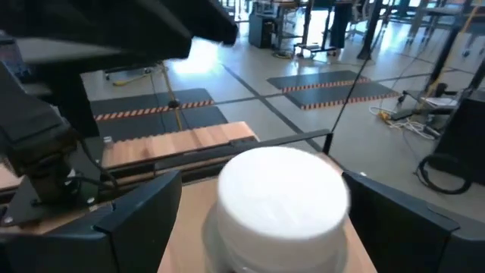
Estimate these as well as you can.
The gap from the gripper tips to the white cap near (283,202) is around 0.019m.
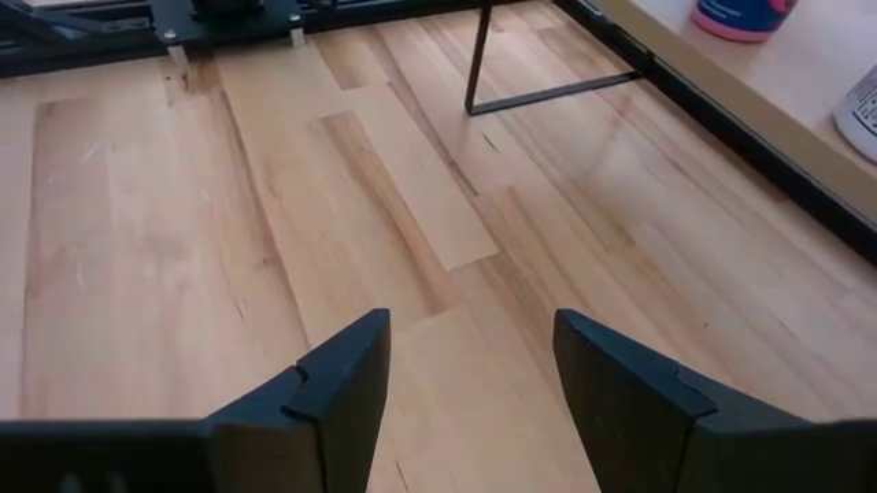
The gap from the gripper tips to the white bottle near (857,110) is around 0.161m.
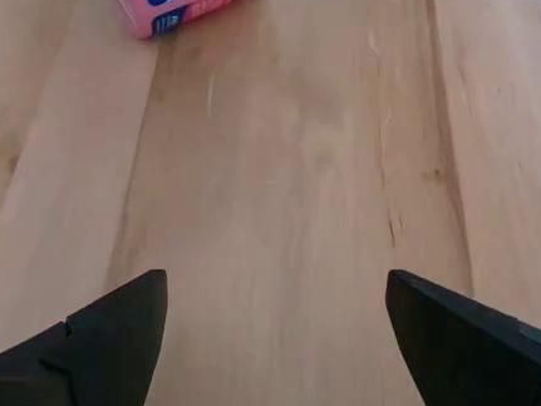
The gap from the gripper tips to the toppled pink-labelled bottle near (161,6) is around 0.135m.
